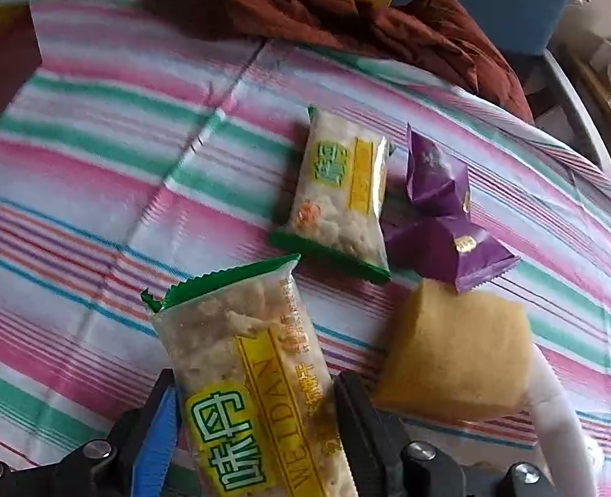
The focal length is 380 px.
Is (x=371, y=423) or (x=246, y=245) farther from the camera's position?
(x=246, y=245)

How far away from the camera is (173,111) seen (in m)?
0.21

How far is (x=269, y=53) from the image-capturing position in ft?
0.89

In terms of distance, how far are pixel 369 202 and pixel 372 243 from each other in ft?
0.07

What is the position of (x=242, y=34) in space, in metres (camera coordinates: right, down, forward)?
(-0.042, -0.161, 0.245)

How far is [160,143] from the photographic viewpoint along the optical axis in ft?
0.64

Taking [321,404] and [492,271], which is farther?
[492,271]

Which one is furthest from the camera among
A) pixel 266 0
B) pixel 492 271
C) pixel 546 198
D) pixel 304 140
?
pixel 546 198

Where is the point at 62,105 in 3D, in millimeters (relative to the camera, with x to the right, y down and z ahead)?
(-151, -96, 190)

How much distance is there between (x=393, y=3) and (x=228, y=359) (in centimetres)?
84.6

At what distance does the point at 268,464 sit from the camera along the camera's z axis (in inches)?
3.84

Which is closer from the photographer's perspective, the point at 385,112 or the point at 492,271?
the point at 492,271

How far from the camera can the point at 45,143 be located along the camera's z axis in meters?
0.17

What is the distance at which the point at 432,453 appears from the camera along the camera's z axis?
0.246ft

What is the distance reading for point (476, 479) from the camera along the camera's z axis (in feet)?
0.23

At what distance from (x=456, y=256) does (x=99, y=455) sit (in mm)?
166

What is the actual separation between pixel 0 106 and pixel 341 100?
0.24 m

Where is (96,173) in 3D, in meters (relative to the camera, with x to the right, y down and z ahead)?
(-0.108, -0.042, 0.173)

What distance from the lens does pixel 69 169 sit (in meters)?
0.17

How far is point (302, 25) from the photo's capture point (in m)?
0.26

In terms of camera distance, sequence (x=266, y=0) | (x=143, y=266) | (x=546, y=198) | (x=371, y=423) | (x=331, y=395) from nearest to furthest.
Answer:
(x=371, y=423) < (x=331, y=395) < (x=143, y=266) < (x=266, y=0) < (x=546, y=198)

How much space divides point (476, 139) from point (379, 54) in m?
0.11

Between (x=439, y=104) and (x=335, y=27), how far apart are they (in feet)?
0.37
